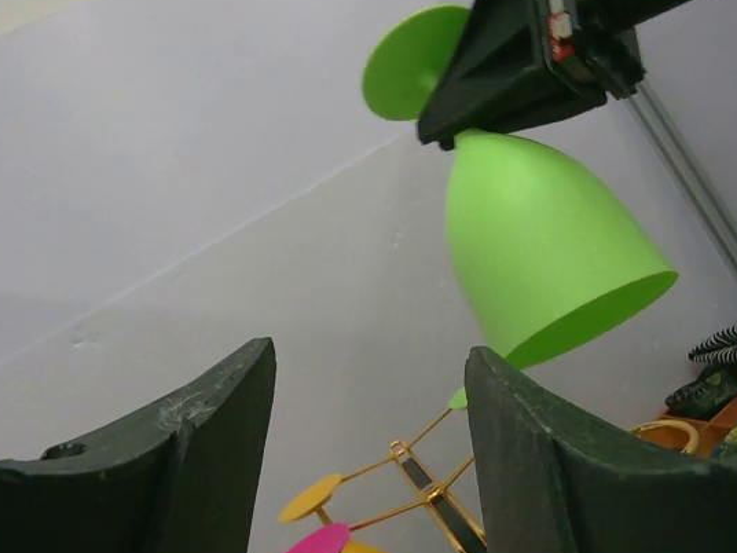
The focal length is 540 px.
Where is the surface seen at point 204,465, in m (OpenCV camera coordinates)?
(-0.027, 0.031, 0.088)

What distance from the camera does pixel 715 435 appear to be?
25.21 inches

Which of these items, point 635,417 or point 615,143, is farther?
point 615,143

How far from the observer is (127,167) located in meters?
0.667

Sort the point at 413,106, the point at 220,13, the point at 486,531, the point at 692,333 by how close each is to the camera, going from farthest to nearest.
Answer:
the point at 692,333, the point at 220,13, the point at 413,106, the point at 486,531

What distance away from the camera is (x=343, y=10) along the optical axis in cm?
75.6

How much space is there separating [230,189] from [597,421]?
65.1 centimetres

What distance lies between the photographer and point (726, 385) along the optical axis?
673 millimetres

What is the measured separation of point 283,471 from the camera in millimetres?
648

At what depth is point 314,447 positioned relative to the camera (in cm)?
66.0

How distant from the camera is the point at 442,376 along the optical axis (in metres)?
0.708

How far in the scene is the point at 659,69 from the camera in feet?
2.550

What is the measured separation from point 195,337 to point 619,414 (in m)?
0.589

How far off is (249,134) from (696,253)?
27.12 inches

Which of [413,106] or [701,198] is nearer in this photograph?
[413,106]

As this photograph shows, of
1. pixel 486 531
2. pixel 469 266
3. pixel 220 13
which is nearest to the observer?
pixel 486 531

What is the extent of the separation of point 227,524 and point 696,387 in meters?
0.753

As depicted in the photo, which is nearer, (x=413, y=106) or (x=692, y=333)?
(x=413, y=106)

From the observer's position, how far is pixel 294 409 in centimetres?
66.2

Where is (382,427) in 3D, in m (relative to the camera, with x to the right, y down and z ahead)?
(0.018, 0.192, 0.681)

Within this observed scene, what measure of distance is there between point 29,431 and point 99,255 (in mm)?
212

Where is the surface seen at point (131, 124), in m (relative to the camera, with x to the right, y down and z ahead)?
(-0.295, -0.189, 0.676)

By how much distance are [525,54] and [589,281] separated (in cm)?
10.9
